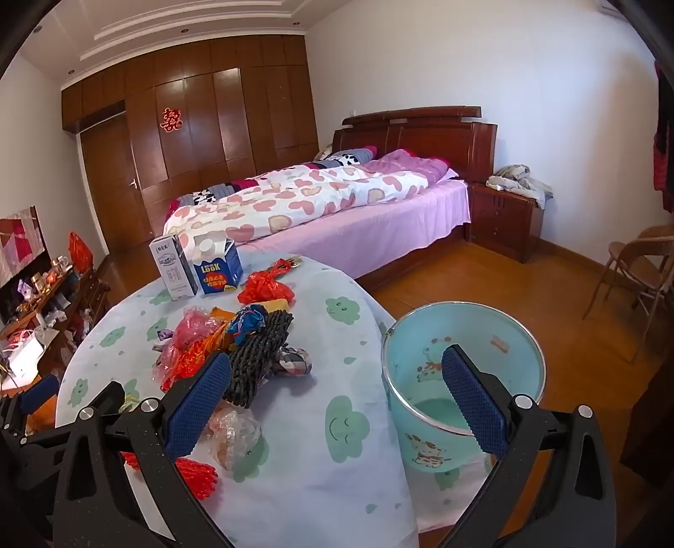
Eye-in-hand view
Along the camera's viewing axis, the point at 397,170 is 165.3 centimeters out.
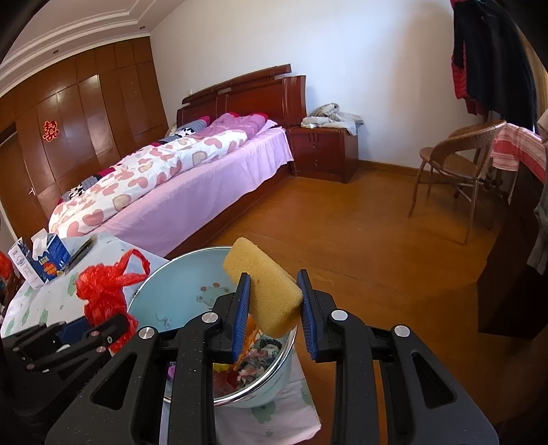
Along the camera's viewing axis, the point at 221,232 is 140.0 centimeters out.
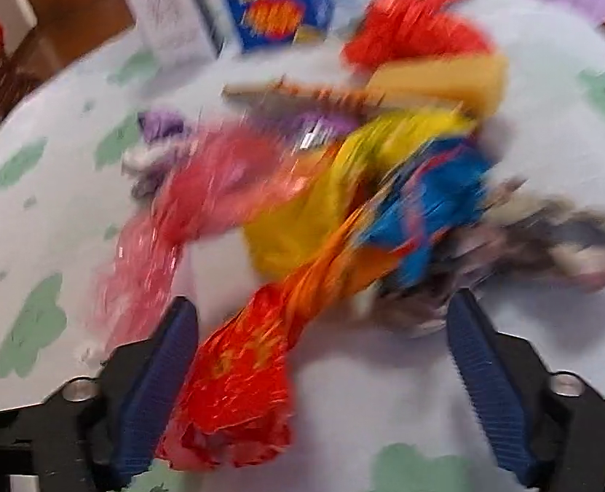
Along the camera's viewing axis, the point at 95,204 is 26.8 centimeters out.
